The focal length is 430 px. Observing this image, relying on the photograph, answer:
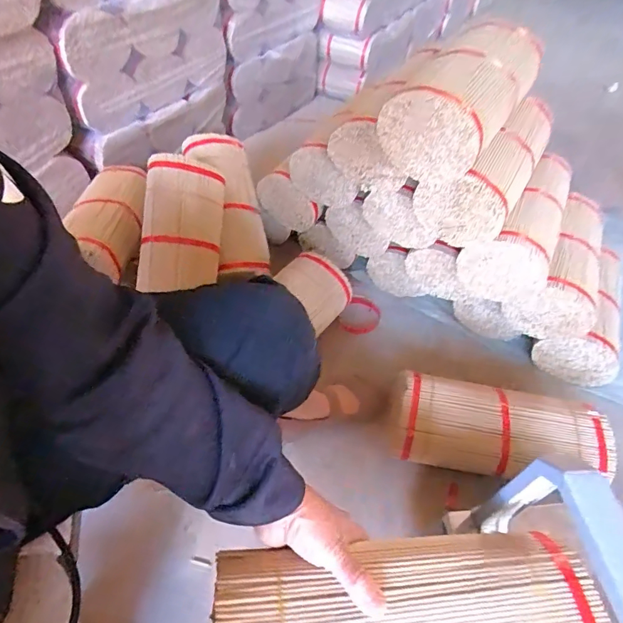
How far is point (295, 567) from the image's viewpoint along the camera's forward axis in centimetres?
35.5

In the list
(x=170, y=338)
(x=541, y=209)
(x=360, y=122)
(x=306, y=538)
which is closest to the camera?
(x=170, y=338)

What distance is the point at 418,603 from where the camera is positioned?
34.5 centimetres

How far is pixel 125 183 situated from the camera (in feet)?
3.286

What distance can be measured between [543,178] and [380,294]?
0.404 m

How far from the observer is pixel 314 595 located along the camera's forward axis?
0.339 m

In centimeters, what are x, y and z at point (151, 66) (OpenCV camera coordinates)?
(-36.6, -56.1, 98.8)

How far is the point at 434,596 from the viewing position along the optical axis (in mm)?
351

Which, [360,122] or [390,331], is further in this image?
[390,331]

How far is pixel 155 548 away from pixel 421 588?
1.496 ft

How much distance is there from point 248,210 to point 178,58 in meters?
0.455

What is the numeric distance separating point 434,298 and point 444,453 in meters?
0.375

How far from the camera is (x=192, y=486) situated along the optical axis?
325 millimetres

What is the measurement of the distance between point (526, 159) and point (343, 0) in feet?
3.993

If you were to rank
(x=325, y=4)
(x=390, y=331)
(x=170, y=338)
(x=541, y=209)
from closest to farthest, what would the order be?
1. (x=170, y=338)
2. (x=541, y=209)
3. (x=390, y=331)
4. (x=325, y=4)

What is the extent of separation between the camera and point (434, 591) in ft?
1.159

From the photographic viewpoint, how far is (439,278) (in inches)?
33.34

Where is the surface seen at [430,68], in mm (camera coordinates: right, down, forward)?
(195, -400, 710)

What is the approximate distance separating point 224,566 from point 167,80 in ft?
3.475

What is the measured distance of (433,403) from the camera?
2.279 feet

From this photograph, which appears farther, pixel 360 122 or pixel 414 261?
pixel 414 261

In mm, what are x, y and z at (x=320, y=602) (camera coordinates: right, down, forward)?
(7, 226, 336)

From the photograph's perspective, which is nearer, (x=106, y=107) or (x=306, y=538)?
(x=306, y=538)
